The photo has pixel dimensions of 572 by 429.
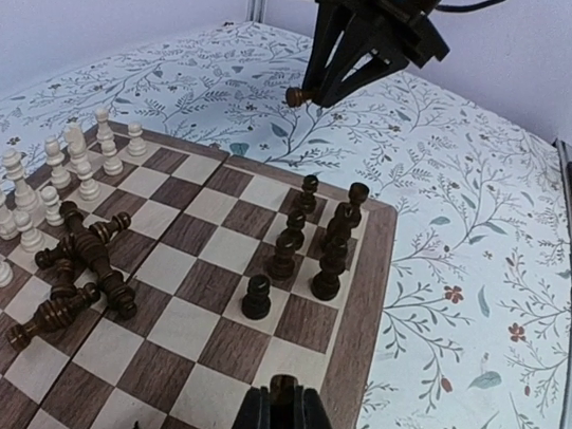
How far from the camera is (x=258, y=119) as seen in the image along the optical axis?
399 mm

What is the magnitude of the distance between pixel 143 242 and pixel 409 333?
184mm

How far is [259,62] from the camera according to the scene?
1.781 feet

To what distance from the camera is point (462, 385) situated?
0.20 meters

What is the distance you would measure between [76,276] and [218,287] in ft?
0.28

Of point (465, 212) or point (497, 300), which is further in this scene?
point (465, 212)

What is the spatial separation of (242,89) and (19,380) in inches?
16.39

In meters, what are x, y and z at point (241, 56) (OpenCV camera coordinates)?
(-0.073, -0.261, 0.555)

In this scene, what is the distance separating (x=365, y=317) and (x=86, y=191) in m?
0.21

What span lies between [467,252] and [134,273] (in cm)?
26.5

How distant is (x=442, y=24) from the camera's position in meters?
0.57

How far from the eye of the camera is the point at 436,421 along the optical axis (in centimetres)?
17.8

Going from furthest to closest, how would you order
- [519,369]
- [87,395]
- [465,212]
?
[465,212] → [519,369] → [87,395]

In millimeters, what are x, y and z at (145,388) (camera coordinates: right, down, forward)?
(-67, 83, 150)

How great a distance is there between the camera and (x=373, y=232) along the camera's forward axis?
0.25 m

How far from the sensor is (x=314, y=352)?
0.591 ft

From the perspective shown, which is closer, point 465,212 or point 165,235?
point 165,235

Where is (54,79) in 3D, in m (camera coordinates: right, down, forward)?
(-0.345, -0.204, 0.438)

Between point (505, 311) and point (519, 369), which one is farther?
point (505, 311)

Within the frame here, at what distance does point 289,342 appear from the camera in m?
0.18

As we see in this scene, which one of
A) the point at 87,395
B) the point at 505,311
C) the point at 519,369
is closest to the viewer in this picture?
the point at 87,395

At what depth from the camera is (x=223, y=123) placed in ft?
1.26

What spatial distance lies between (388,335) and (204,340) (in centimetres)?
11.9
